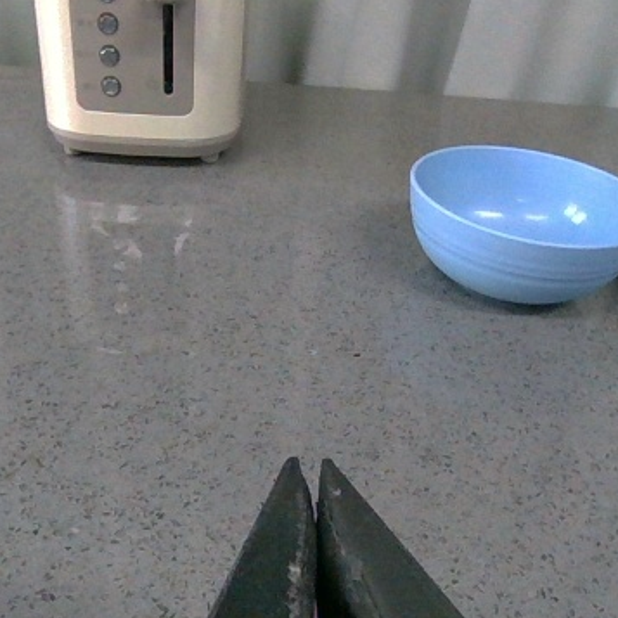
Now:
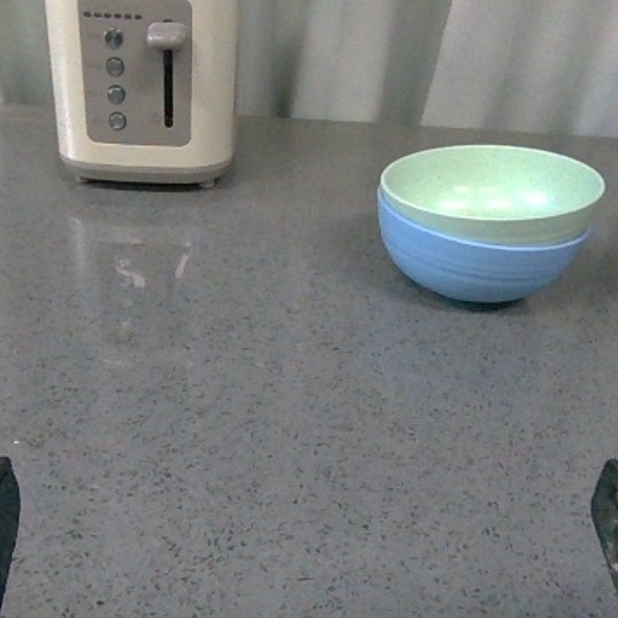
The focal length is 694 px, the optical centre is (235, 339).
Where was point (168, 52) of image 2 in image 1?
[168, 7]
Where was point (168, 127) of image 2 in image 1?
[168, 93]
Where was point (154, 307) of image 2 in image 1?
[149, 302]
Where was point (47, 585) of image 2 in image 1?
out of view
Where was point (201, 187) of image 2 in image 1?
[204, 162]
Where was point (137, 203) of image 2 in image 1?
[133, 178]
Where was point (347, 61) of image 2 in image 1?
[364, 22]
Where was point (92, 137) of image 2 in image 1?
[83, 104]
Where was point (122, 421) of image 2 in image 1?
[107, 445]
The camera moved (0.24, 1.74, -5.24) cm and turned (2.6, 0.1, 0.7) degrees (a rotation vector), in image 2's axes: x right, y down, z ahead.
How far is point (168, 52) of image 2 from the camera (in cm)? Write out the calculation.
Same point in image 1: (168, 7)
Lens distortion: small
Corrected for the turn = (168, 7) rotated by (-2.6, -0.1, -0.7) degrees = (164, 46)
Disparity in y = 46 - 52 = -6 px, too small to triangulate
Depth by eye: about 52.1 cm
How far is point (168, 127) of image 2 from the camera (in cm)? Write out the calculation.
Same point in image 1: (168, 93)
Lens distortion: small
Corrected for the turn = (168, 93) rotated by (-2.6, -0.1, -0.7) degrees = (165, 129)
Disparity in x = 165 - 168 = -3 px, too small to triangulate
Depth by eye: about 54.8 cm
